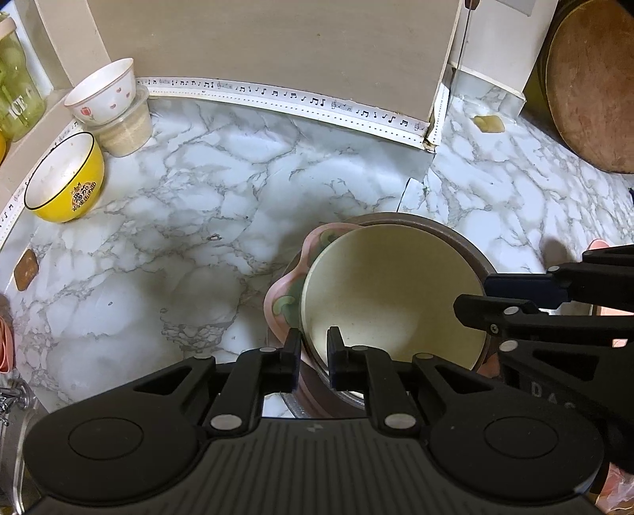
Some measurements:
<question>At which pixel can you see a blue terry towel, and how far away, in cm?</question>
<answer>I don't see any blue terry towel in this image.</answer>
<question>distance from camera to the point at <138, 124> (cm)? Round it. Use a full sentence.</question>
<answer>The picture puts the point at <138, 124> at a depth of 34 cm.</answer>
<question>Find a marble counter and give the pixel.</question>
<answer><190, 222></answer>
<question>How far back from the lens is the white flowered bowl at pixel <103, 91> (cm)? Round it. Use a full sentence.</question>
<answer>Relative to the camera, the white flowered bowl at pixel <103, 91> sits at a depth of 25 cm.</answer>
<question>From the camera, how far is the point at <525, 250> (cm)? Round it. Use a full sentence.</question>
<answer>The distance from the camera to the point at <525, 250> is 28 cm.</answer>
